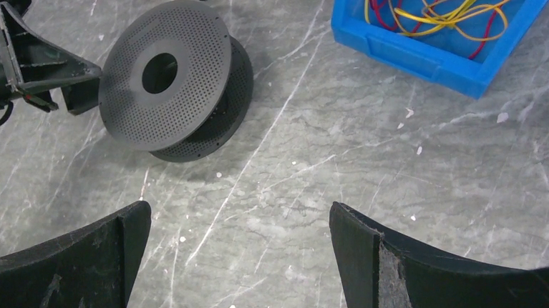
distance from fingertips to the blue bin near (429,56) ... 23.3 centimetres.
distance from fingertips to the black perforated spool near (217,130) ... 26.5 centimetres.
